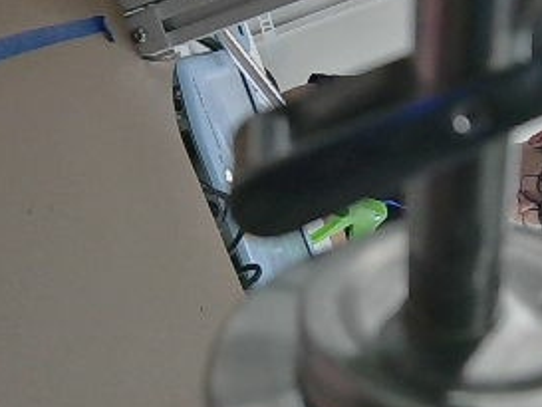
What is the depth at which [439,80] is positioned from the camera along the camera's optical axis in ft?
0.474

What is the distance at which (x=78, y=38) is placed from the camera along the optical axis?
532 mm

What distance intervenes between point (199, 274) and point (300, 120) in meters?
0.444

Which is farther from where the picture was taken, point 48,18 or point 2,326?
point 48,18

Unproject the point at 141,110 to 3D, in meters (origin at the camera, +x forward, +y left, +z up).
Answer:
(0.586, 0.081, 0.059)

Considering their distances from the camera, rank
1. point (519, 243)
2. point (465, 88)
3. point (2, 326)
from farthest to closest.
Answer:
point (2, 326) → point (519, 243) → point (465, 88)

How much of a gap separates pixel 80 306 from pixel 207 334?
0.147 meters

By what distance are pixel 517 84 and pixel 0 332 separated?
293 millimetres

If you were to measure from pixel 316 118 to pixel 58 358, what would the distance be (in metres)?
0.291

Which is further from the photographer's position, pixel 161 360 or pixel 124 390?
pixel 161 360

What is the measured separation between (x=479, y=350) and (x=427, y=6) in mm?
57

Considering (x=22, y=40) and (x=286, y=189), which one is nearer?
(x=286, y=189)

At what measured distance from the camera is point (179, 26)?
0.582 m

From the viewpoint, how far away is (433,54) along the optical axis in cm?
14.5

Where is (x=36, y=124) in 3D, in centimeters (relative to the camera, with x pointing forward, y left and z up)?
(46.1, 11.5, 3.9)

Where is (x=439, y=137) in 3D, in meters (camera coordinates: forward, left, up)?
(0.145, -0.027, 0.010)

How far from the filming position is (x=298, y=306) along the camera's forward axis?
0.556 ft

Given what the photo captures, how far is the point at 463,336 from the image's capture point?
0.153 metres

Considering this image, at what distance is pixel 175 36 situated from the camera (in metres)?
0.585

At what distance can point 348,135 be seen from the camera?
0.500 feet

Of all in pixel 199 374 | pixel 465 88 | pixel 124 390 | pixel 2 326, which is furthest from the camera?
pixel 199 374

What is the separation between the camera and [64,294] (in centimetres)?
43.8

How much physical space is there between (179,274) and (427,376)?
0.429 meters
